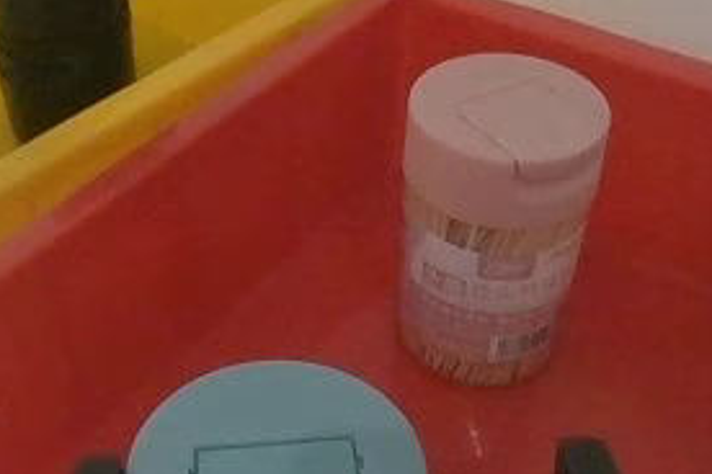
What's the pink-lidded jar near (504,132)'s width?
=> 0.044 m
